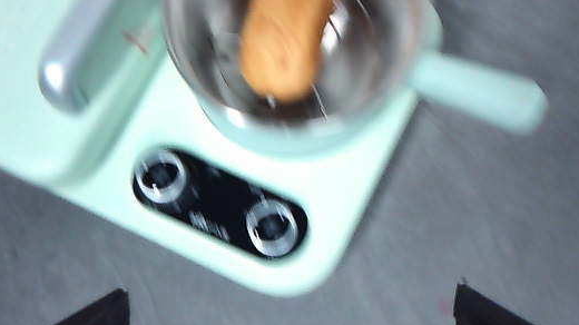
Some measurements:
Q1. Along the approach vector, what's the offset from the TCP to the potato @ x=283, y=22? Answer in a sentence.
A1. In the gripper's forward direction, the gap from the tips to the potato @ x=283, y=22 measures 0.197 m.

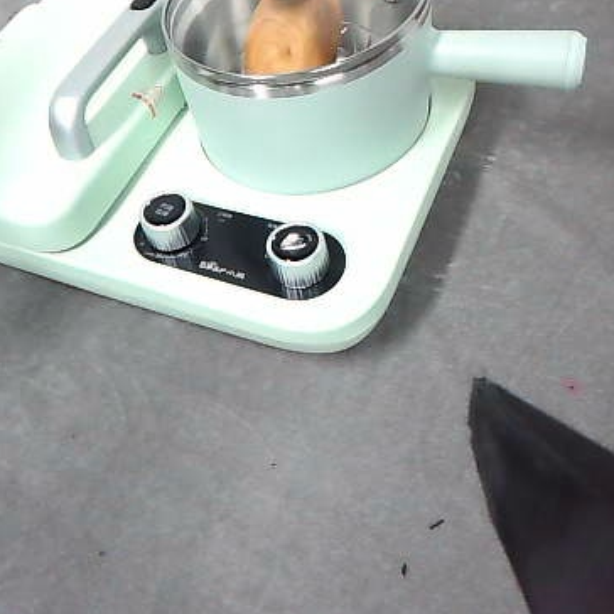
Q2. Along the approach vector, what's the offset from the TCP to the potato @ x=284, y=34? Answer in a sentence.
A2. In the gripper's forward direction, the gap from the tips to the potato @ x=284, y=34 measures 0.345 m.

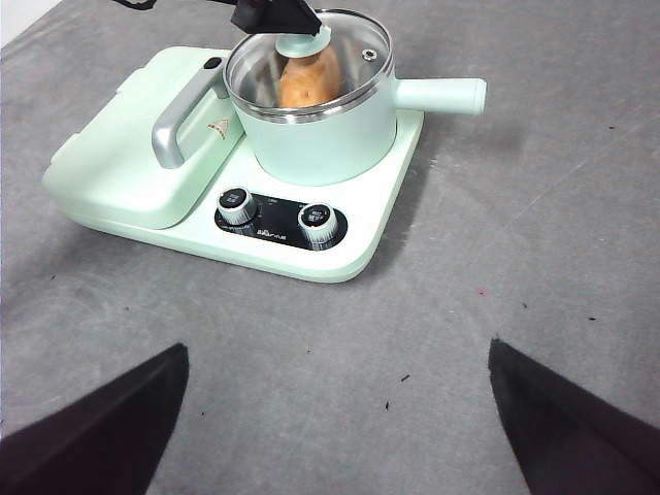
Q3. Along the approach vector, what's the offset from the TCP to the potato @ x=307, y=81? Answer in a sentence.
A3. In the gripper's forward direction, the gap from the tips to the potato @ x=307, y=81 measures 0.342 m.

